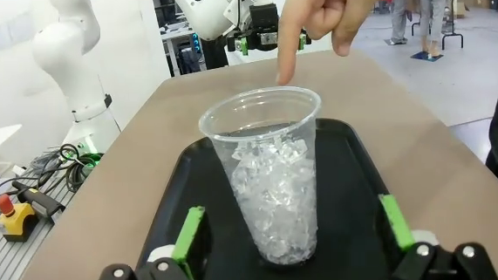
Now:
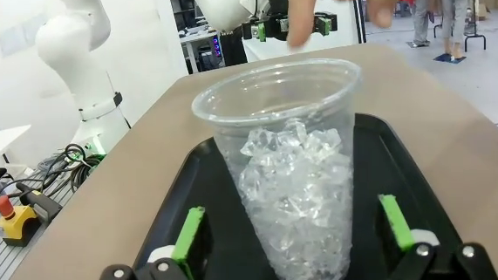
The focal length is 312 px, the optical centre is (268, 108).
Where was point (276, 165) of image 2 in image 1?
[259, 168]
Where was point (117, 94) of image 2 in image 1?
[107, 96]
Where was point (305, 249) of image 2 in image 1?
[281, 229]
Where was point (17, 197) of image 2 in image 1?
[14, 195]
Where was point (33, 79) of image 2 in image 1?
[18, 77]
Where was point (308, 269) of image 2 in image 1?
[284, 246]
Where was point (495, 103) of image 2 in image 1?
[470, 101]
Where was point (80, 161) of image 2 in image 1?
[74, 160]
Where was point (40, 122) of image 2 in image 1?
[24, 120]
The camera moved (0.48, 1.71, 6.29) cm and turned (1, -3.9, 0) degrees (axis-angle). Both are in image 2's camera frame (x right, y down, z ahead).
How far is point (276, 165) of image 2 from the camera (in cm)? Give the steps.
In image 1: (259, 168)
Lens distortion: small
With the camera's turn undone = (259, 168) rotated by (-1, 3.9, 0) degrees = (280, 174)
Parallax in y = 174 - 165 = 9 px, too small to triangulate
Depth by eye ≈ 14.4 cm
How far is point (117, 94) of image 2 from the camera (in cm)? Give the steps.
In image 1: (107, 96)
Lens distortion: too large to triangulate
Depth by eye ≈ 73.5 cm
